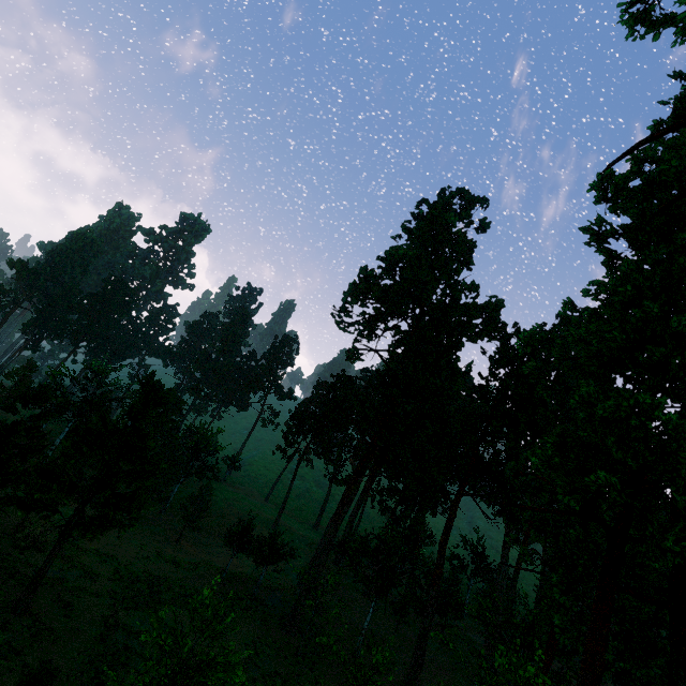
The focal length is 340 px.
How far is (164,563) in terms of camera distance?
29.0 metres

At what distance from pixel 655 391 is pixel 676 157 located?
1389cm

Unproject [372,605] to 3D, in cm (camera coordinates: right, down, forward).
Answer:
(232, 2067, 2705)

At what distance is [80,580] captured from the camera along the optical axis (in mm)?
20938

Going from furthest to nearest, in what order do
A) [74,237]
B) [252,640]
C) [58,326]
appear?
[74,237] → [58,326] → [252,640]

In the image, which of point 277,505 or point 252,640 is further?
point 277,505

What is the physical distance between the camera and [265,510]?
53.4 metres

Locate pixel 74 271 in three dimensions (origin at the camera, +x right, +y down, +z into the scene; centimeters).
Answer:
(-5886, -1562, 7519)

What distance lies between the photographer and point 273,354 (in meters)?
70.1

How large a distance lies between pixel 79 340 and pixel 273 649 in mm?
67252

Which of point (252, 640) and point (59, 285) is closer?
point (252, 640)

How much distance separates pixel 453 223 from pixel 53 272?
7829 centimetres

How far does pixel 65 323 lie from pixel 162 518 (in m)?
47.8

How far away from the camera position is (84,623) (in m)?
16.2

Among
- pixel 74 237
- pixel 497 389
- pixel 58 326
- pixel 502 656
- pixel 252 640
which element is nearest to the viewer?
pixel 502 656

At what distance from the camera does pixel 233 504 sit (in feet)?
164

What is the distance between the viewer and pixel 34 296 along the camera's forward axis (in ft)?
223

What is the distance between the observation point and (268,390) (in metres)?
65.8

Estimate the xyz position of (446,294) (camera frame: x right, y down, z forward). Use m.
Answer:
(12.19, -5.75, 40.41)

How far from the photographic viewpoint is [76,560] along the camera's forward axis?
23.0 metres

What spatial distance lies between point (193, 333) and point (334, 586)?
64.8m

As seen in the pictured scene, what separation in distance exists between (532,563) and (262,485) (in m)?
60.8

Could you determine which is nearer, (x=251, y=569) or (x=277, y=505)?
(x=251, y=569)
